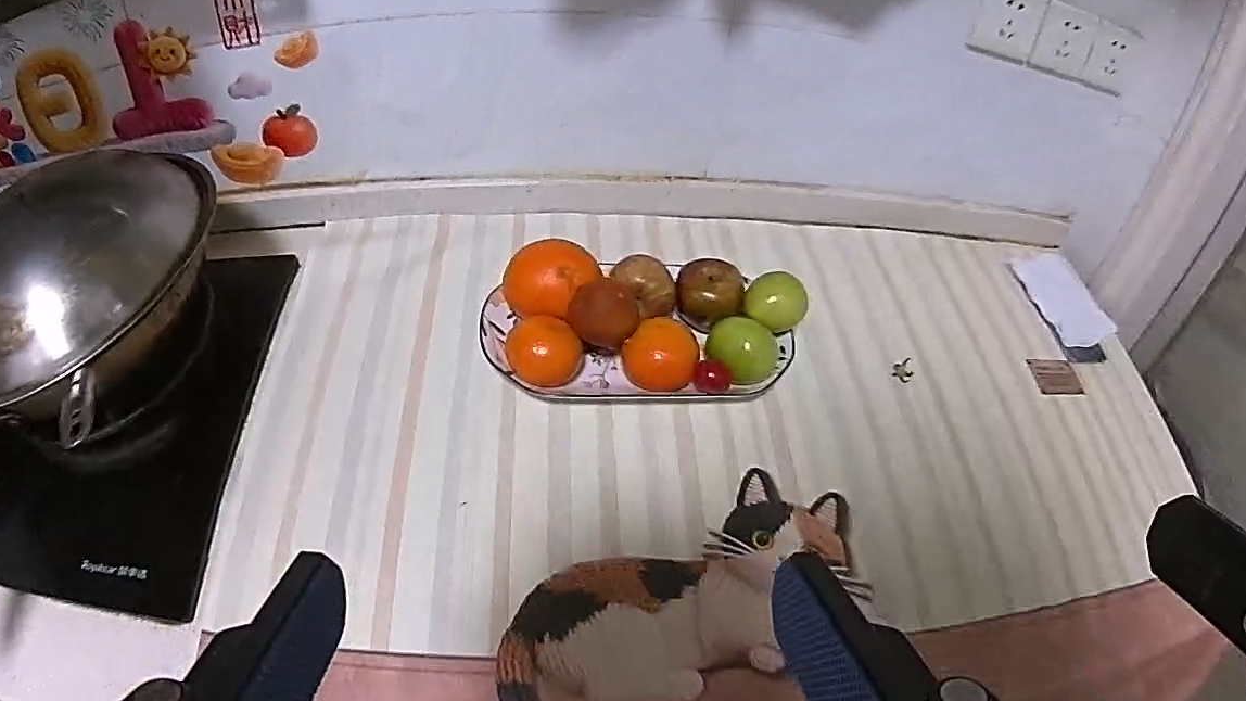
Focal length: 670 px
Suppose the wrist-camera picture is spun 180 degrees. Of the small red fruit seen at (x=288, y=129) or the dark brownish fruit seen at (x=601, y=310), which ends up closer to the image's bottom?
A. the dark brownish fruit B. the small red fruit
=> B. the small red fruit
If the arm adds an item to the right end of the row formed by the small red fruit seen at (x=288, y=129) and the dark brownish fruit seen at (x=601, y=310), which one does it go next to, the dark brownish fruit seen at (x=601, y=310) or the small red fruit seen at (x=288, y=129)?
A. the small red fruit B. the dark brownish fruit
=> B. the dark brownish fruit
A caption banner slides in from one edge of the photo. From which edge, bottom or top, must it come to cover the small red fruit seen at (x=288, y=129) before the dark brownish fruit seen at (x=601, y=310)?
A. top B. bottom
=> A. top
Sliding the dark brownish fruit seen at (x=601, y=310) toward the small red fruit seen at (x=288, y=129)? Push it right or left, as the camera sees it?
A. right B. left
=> B. left
